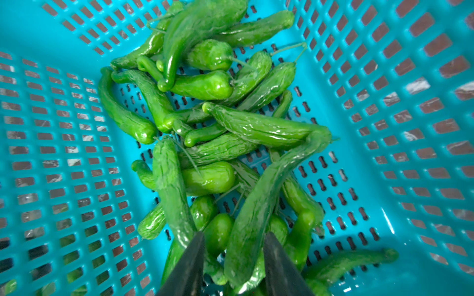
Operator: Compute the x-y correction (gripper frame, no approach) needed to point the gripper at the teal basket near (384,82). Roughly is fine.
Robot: right 9 centimetres, then up 7 centimetres
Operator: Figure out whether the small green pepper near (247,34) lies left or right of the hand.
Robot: right
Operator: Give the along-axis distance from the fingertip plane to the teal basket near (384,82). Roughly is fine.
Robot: roughly 5 centimetres
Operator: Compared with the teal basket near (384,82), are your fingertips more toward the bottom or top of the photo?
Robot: bottom
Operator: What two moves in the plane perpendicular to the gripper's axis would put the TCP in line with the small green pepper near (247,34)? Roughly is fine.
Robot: right 1 centimetre, up 10 centimetres
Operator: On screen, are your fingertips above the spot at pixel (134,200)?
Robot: no
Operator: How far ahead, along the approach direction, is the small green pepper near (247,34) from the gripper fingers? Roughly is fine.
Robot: roughly 11 centimetres
